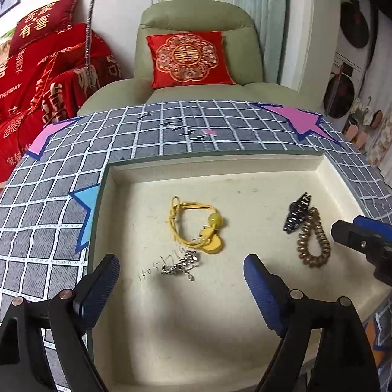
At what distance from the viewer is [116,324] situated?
0.106 m

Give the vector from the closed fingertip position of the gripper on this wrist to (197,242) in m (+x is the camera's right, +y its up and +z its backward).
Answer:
(0.012, 0.003, -0.026)

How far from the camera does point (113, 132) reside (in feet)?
0.927

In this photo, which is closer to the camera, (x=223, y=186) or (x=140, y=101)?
(x=223, y=186)

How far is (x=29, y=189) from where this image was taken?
19.5cm

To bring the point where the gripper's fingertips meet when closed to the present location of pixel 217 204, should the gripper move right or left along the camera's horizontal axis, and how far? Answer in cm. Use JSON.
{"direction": "right", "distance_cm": 3.2}

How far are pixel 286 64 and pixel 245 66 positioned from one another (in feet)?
1.120

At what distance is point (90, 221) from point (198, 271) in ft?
0.398

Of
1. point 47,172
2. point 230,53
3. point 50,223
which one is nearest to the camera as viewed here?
point 50,223

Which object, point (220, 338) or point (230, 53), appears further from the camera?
point (230, 53)

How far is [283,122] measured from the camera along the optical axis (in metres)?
0.341

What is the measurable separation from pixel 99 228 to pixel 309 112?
0.545m

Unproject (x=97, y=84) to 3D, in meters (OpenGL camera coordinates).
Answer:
(-0.539, 0.646, -0.813)

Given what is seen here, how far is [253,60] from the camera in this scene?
2.855ft

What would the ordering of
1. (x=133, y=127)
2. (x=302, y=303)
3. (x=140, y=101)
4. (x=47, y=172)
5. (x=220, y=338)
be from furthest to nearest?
1. (x=140, y=101)
2. (x=133, y=127)
3. (x=47, y=172)
4. (x=220, y=338)
5. (x=302, y=303)

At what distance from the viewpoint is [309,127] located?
34.9cm

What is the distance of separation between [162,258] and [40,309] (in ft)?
0.349

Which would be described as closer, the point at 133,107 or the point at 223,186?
the point at 223,186

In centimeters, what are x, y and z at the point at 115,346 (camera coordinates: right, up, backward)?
(-5.7, -11.1, -9.4)

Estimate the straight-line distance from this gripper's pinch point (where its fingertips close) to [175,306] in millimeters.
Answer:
42

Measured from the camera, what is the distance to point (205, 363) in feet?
0.308

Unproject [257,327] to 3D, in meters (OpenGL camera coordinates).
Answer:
(0.051, -0.101, -0.113)

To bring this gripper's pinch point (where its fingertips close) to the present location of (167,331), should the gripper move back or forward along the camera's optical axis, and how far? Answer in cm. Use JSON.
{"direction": "back", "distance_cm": 1.9}

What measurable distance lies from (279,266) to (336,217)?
0.384ft

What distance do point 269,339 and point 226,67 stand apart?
3.457ft

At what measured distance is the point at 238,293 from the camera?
13.2 centimetres

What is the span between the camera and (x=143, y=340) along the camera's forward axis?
102 millimetres
